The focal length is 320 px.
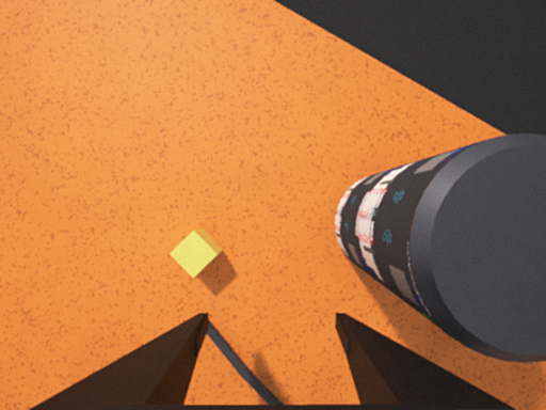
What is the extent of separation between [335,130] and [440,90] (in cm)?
92.6

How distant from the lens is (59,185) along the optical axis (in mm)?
210

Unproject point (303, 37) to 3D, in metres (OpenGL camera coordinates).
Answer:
(0.020, 0.111, -0.209)

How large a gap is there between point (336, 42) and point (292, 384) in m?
0.229

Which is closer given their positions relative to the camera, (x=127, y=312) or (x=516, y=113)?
(x=127, y=312)

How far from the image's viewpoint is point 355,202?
163 mm

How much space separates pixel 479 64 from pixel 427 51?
0.162 meters

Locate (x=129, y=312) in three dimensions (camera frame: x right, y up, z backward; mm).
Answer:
(-96, -71, -210)

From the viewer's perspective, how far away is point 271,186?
209mm

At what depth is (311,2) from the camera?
95.4cm

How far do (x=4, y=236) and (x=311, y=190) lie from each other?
0.207 m

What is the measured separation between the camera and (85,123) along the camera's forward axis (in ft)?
0.689

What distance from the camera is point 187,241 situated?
0.189 meters

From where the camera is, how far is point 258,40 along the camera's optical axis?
20.9cm

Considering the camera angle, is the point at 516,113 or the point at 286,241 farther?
the point at 516,113

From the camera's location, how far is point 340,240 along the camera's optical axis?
193 mm
